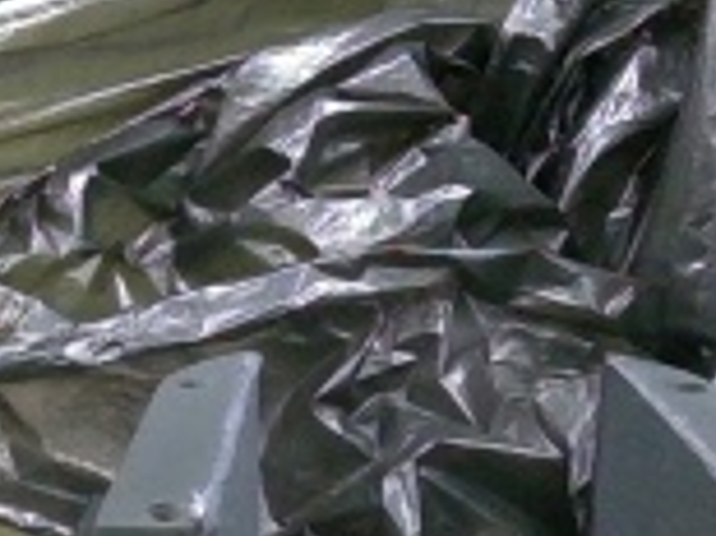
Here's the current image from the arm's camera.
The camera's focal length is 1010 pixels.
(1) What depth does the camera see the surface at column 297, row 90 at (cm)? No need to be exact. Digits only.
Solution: 18
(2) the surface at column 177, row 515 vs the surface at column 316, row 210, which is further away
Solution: surface at column 316, row 210
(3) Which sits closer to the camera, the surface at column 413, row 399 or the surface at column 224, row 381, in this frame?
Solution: surface at column 224, row 381
